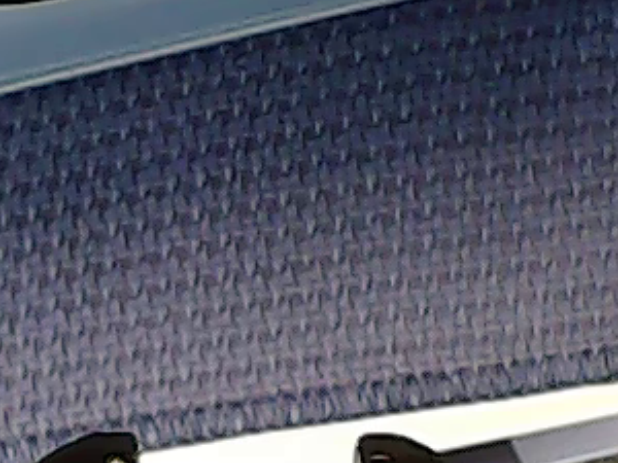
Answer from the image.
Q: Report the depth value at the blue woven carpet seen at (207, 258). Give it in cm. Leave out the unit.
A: 34.6
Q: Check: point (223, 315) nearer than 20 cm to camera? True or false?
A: false
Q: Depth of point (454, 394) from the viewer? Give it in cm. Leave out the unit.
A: 34.9
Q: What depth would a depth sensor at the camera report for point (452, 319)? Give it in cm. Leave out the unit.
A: 34.7
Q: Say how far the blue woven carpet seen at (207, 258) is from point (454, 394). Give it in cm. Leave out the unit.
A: 7.2
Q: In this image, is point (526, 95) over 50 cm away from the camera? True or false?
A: false
